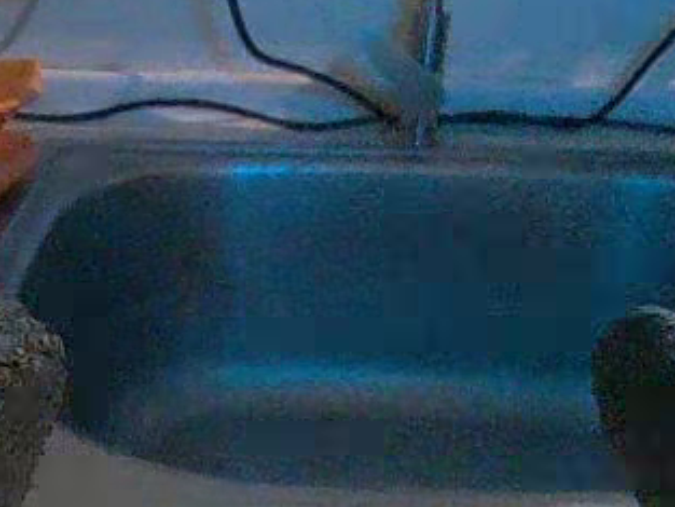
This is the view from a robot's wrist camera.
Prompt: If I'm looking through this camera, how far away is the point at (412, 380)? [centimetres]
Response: Approx. 60.9 centimetres

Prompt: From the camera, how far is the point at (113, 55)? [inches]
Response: Approx. 23.5 inches

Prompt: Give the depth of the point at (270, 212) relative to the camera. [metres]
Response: Approx. 0.563 metres

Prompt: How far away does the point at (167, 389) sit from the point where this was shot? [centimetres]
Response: Approx. 55.7 centimetres

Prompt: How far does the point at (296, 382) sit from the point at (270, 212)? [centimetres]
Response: Approx. 11.9 centimetres

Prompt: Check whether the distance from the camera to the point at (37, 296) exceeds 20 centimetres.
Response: Yes

